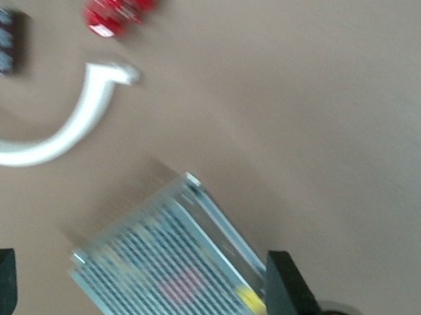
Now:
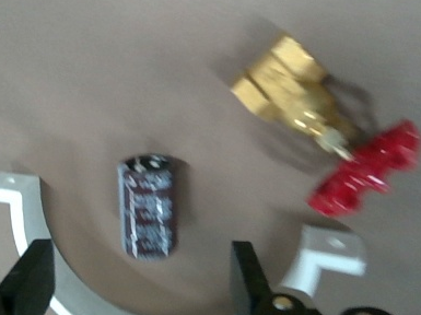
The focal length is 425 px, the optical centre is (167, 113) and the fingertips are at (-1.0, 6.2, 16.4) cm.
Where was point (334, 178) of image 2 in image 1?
[94, 3]
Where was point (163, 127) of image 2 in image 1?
out of view
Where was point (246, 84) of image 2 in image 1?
out of view
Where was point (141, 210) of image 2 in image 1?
out of view
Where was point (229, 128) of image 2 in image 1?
out of view
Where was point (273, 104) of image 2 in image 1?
out of view
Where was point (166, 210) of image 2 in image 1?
[8, 41]
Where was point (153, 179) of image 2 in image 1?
out of view
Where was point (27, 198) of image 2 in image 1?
out of view
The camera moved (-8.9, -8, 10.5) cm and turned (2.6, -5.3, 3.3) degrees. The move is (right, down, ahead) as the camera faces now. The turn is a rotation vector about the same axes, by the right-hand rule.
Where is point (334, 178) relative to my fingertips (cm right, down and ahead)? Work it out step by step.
Match in image 1: (94, 3)
Lens distortion: small
With the camera's turn undone = (94, 3) rotated by (-2.6, 5.3, -3.3) degrees = (129, 28)
Disparity in x = 129 - 334 = -205 px
Pixels from centre = 129 - 167 = -38 px
Depth = (focal length × move right - pixels from centre × move ahead) / disparity = (425 × (-8.9) - (-38) × 10.5) / (-205) = (-3782.5 - (-399)) / (-205) = -3383.5 / (-205) = 16.5 cm
Right of the camera = (x - centre x) × depth / focal length = (334 - 167) × 16.5 / 425 = 6.5 cm
Down from the camera = (y - centre y) × depth / focal length = (178 - 113) × 16.5 / 425 = 2.5 cm
From the fingertips = (right, down, depth) - fingertips = (6.5, 2.5, 16.5) - (-1.0, 6.2, 16.4) = (7.5, -3.7, 0.1) cm
Is that point where the fingertips would close? no
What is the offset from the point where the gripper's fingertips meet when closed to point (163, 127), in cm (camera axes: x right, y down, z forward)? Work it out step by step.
Match in image 1: out of view, so can't triangulate
Estimated depth ≈ 22.3 cm
Right of the camera = (x - centre x) × depth / focal length = (163 - 167) × 22.3 / 425 = -0.2 cm
Down from the camera = (y - centre y) × depth / focal length = (127 - 113) × 22.3 / 425 = 0.7 cm
From the fingertips = (right, down, depth) - fingertips = (-0.2, 0.7, 22.3) - (-1.0, 6.2, 16.4) = (0.8, -5.5, 5.9) cm
Is that point where the fingertips would close? no
